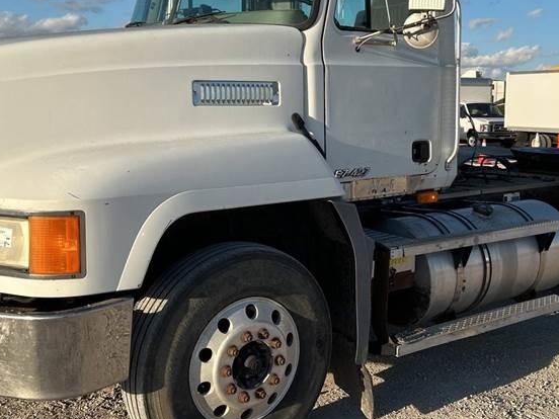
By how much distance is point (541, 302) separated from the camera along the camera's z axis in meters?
5.16

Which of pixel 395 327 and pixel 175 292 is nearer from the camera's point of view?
pixel 175 292

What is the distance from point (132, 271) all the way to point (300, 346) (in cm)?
105

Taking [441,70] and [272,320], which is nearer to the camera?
[272,320]

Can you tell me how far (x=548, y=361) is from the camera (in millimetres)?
5270

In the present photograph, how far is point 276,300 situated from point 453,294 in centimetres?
156

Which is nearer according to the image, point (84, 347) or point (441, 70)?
point (84, 347)

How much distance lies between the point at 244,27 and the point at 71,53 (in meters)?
0.94

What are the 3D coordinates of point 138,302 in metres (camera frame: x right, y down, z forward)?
(-0.64, 0.42, 3.51)

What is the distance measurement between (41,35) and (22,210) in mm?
1123

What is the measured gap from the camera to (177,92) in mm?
3737

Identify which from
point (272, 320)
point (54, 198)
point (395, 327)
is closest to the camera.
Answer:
point (54, 198)

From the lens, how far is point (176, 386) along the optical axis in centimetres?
351

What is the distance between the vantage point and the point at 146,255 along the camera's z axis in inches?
131

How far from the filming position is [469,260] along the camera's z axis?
4921 millimetres

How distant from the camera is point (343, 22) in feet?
14.0

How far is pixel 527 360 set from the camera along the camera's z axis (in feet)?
17.4

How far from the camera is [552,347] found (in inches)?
219

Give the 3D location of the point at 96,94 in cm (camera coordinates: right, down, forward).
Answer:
(-86, -55, 354)

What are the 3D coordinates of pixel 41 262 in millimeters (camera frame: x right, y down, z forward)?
(-984, 214, 3187)

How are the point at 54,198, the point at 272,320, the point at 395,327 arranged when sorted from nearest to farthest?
the point at 54,198
the point at 272,320
the point at 395,327

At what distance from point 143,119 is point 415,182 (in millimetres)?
1981

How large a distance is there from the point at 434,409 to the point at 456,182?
2152 mm
